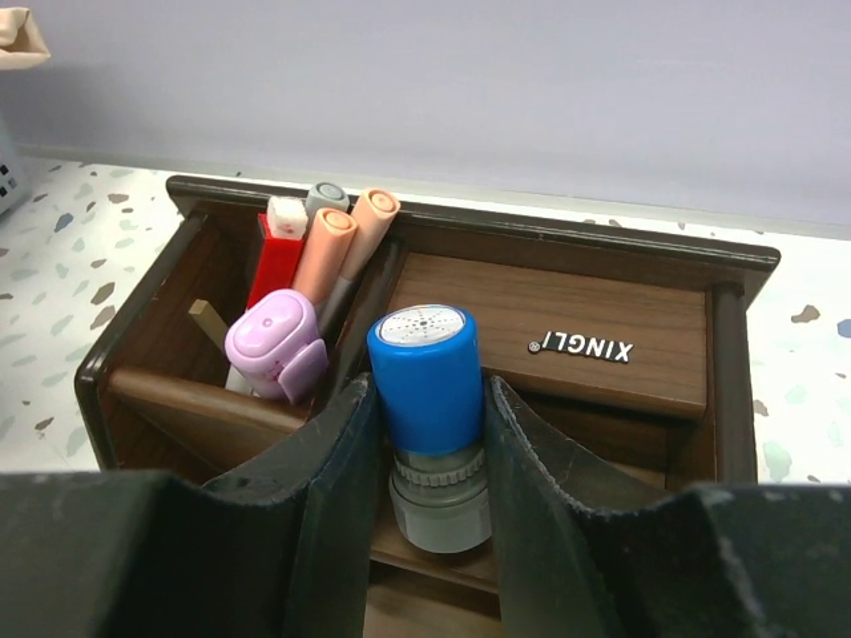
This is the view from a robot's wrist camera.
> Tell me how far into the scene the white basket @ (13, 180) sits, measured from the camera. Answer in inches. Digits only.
16.2
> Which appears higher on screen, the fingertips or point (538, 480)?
The fingertips
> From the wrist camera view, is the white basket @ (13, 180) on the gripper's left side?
Yes
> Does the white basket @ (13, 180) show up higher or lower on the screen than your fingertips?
Higher
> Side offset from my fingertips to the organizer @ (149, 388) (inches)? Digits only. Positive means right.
-3.2
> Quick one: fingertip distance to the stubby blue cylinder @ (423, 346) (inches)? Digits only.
1.1
